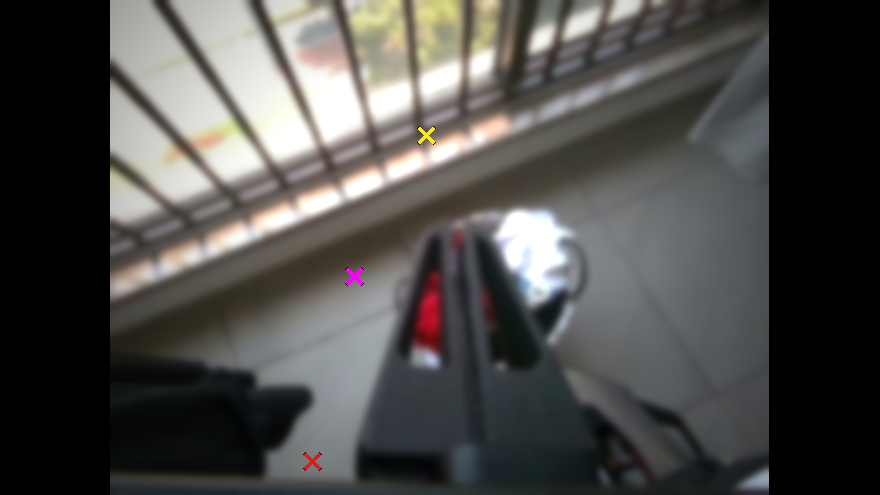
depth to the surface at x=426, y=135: 1.29 m
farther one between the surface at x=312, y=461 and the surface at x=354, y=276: the surface at x=354, y=276
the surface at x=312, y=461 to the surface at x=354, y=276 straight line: 0.57 m
